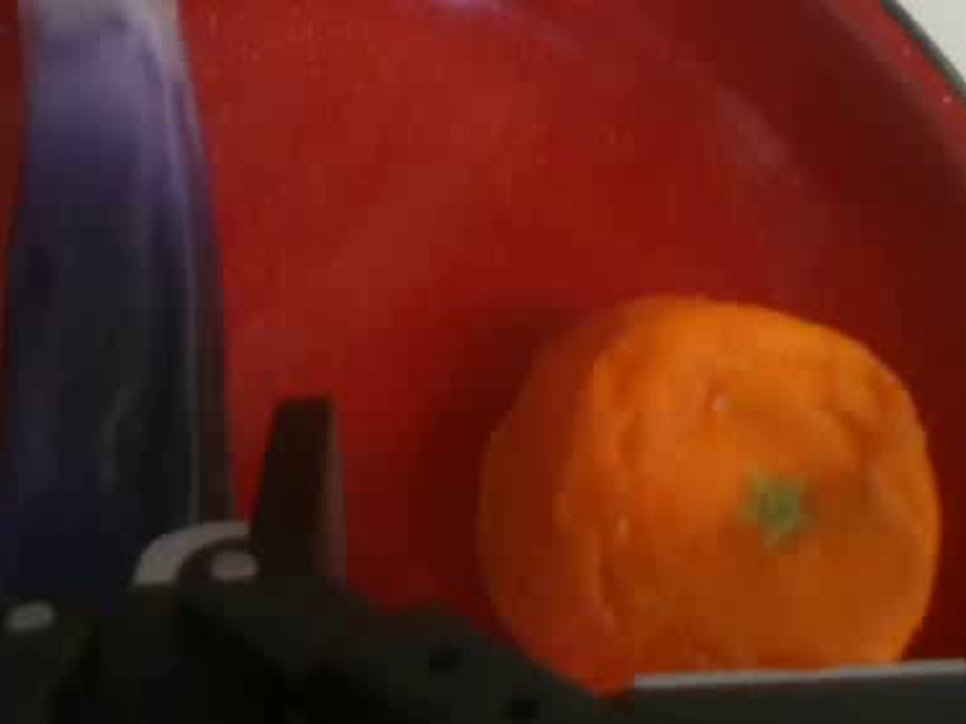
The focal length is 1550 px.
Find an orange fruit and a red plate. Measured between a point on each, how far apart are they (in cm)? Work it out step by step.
Orange fruit: at (710, 483), depth: about 20.4 cm
Red plate: at (533, 73), depth: about 26.4 cm
Gap across the image: about 6.0 cm
Depth gap = 26.4 - 20.4 = 6.0 cm
Total distance = sqrt(gap across the image^2 + depth gap^2) = sqrt(6.0^2 + 6.0^2) = 8.5 cm
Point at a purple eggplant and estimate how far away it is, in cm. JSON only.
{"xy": [111, 453], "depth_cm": 21.8}
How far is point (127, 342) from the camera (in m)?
0.22
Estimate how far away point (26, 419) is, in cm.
22.0
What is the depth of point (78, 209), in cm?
22.7
